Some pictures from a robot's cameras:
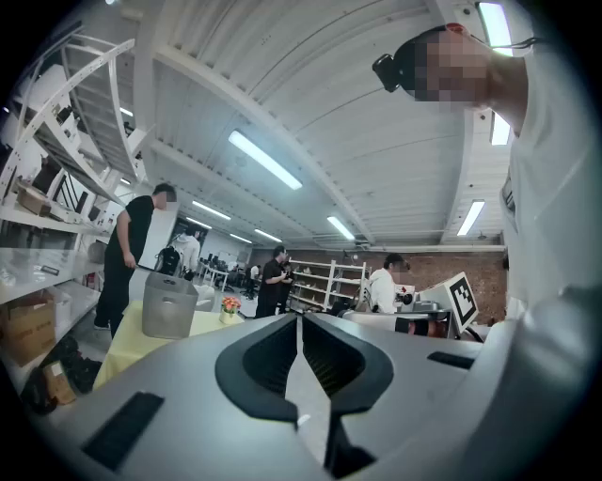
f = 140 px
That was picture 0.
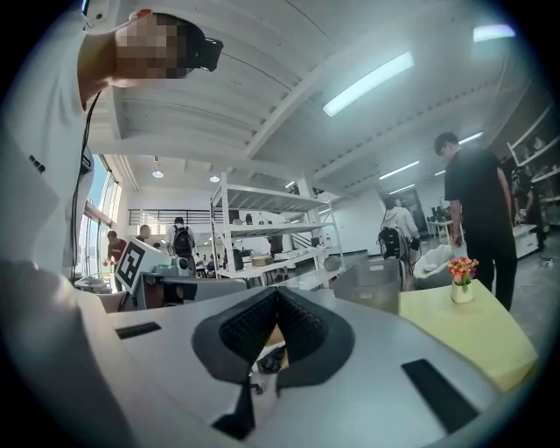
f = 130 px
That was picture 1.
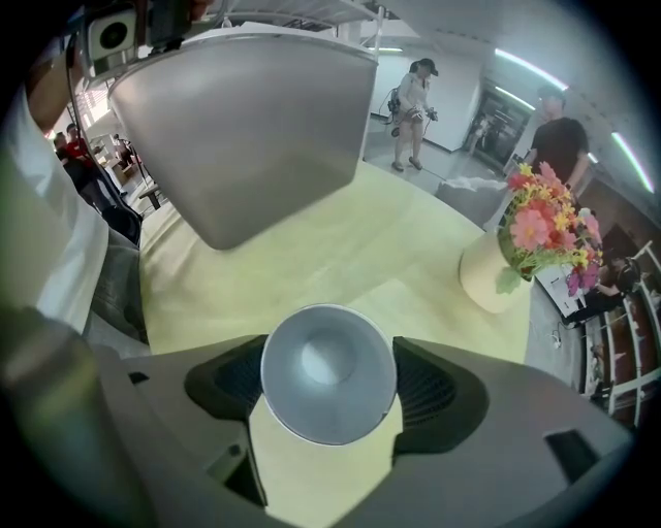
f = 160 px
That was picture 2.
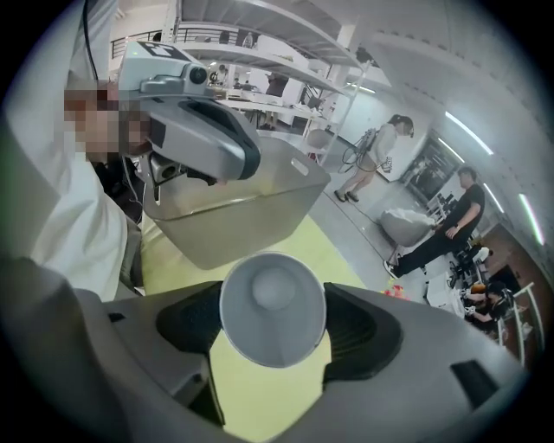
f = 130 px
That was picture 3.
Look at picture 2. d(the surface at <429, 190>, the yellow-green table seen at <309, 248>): 2.54 m
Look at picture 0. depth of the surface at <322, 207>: 3.36 m
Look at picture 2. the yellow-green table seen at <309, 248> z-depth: 0.24 m
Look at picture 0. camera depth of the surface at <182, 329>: 0.52 m
